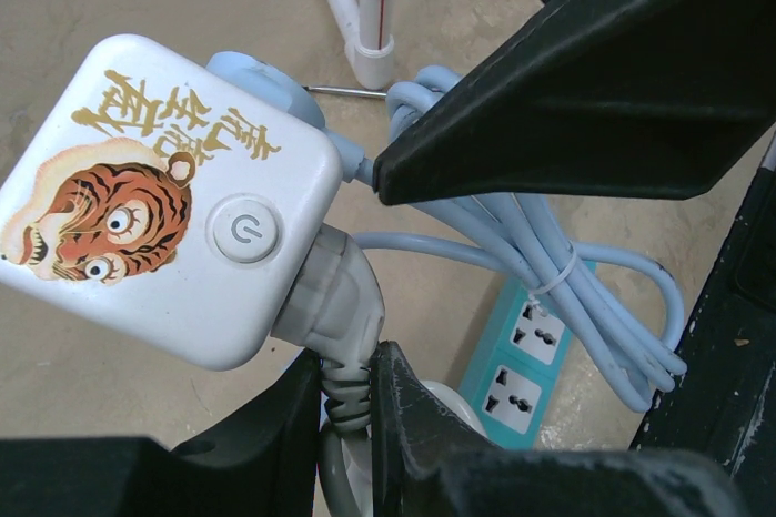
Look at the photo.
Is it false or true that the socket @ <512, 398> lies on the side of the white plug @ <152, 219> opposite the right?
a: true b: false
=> b
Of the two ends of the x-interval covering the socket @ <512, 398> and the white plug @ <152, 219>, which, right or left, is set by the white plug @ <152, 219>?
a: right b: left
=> b
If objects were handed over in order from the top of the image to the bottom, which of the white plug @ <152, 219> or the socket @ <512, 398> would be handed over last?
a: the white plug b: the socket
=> b
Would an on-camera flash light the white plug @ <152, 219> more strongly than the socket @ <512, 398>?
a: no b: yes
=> b
